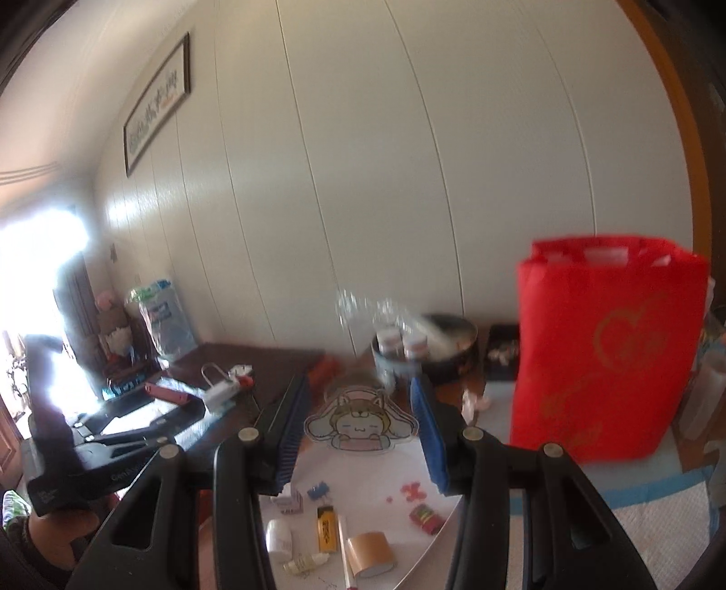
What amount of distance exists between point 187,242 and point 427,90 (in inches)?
51.16

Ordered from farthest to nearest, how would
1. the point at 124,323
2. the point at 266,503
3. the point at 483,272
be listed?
the point at 124,323 → the point at 483,272 → the point at 266,503

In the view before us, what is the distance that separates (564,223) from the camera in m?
0.534

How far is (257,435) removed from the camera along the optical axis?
0.071 meters

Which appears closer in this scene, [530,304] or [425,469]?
[530,304]

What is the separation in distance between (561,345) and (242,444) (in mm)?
295

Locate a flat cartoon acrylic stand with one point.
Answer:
(361, 425)

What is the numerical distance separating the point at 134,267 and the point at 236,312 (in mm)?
1501

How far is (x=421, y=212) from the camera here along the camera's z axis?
2.298 feet

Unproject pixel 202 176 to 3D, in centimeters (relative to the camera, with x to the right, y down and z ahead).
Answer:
(-72.1, -58.9, 102.5)

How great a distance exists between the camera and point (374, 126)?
2.151 feet

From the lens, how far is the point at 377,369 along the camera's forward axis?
2.011 ft

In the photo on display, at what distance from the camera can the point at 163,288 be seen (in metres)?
1.366

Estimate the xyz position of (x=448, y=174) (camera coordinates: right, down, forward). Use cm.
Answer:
(22.2, -33.3, 62.8)

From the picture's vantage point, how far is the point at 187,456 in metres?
0.062

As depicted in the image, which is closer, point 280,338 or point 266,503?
point 266,503

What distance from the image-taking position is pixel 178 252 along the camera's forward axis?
1.321 metres

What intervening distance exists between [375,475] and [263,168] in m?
0.968
